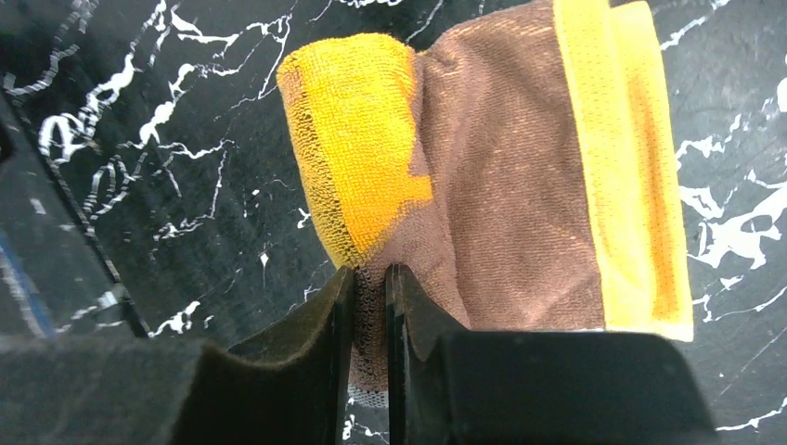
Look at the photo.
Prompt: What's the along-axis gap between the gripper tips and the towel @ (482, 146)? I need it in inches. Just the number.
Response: 1.5

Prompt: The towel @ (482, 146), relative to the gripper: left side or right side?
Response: right

